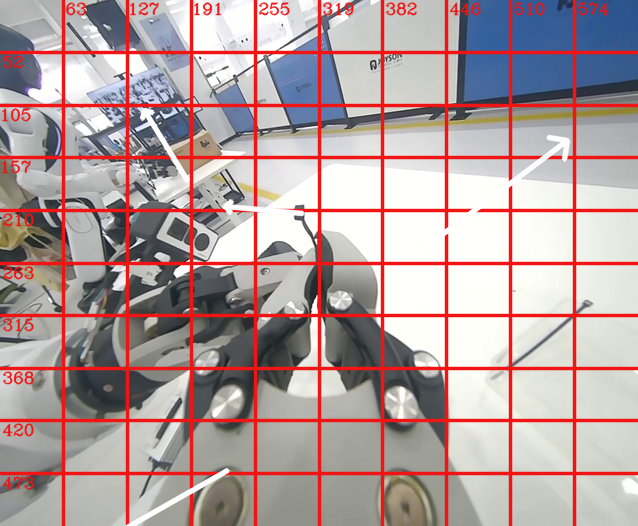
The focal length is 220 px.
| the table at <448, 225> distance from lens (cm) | 35.2 |
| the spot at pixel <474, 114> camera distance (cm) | 189.5 |
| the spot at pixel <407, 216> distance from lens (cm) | 39.8 |
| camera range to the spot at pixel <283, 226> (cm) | 51.5 |
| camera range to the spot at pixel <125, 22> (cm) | 286.9 |
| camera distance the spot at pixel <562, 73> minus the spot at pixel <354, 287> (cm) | 132.7 |
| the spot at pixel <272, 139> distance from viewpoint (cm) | 371.4 |
